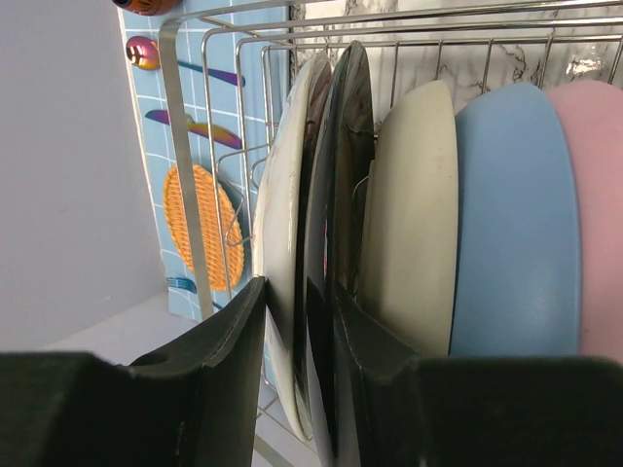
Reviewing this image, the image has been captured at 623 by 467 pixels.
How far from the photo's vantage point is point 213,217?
1.639 ft

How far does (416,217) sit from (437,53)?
194 mm

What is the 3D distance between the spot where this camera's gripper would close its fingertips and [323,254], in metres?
0.032

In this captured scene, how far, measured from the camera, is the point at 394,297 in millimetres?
116

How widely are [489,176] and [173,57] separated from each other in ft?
0.844

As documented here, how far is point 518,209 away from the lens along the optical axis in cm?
10.1

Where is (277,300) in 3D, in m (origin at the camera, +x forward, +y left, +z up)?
(0.128, 0.012, -0.021)

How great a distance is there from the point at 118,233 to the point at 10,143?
201 mm

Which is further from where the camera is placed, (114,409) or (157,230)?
(157,230)

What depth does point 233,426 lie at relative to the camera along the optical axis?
0.267 feet

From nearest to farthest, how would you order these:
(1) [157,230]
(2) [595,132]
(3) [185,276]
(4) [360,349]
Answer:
(4) [360,349] → (2) [595,132] → (3) [185,276] → (1) [157,230]

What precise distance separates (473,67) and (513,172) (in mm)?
174

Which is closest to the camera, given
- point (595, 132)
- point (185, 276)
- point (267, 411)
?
point (595, 132)

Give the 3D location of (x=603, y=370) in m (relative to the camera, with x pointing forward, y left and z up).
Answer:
(0.033, -0.025, -0.012)

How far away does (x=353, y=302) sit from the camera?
115mm

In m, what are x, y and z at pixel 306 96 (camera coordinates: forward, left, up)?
(0.137, 0.003, 0.051)

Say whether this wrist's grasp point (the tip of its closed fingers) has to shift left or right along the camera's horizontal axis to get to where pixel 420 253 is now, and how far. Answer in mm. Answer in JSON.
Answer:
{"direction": "right", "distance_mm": 37}

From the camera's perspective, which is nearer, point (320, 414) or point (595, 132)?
point (595, 132)

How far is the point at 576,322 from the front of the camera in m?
0.091

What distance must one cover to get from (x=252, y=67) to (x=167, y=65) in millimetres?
115

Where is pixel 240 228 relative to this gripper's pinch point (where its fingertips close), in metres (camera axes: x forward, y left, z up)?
(0.319, 0.083, 0.031)

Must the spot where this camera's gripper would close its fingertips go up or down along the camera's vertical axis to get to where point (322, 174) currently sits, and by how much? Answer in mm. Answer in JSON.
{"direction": "up", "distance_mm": 39}

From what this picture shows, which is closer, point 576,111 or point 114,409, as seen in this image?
point 114,409

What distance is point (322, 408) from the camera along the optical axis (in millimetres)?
121

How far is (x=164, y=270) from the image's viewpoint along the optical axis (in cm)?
73.4

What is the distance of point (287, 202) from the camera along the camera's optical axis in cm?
12.4

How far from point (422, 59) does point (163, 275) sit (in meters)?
0.631
